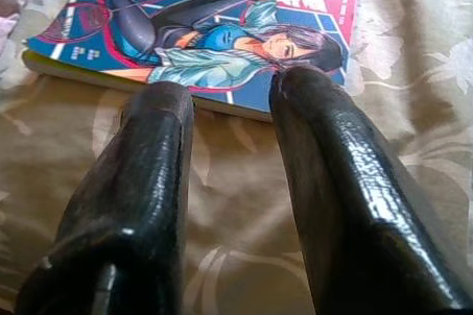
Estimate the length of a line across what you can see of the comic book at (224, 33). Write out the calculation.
Physical size: about 21.1 cm
Opposite edges: (63, 7), (348, 53)
Size in pixels = sqrt((348 - 63)^2 + (53 - 7)^2) = 289 px
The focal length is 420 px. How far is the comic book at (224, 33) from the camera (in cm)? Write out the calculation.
Distance from the camera = focal length * physical size / size in pixels = 420 * 21.1 / 289 = 30.7 cm
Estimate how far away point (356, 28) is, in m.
0.314
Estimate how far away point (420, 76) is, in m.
0.279
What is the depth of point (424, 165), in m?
0.246
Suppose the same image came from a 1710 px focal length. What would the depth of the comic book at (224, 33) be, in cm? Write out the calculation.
Distance from the camera = focal length * physical size / size in pixels = 1710 * 21.1 / 289 = 124.8 cm
